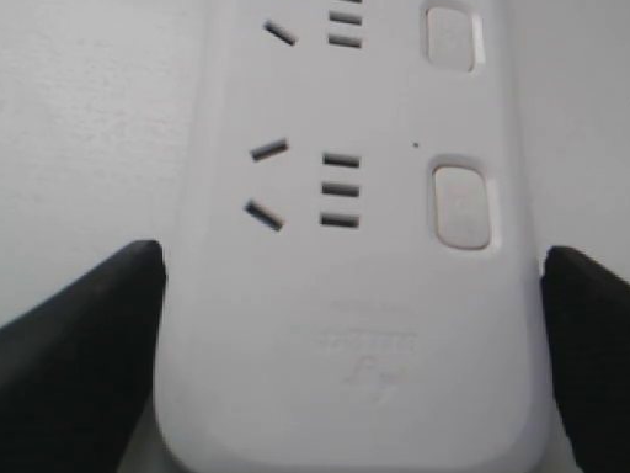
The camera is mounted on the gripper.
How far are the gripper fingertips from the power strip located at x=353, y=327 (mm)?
Around 24 millimetres to the power strip.
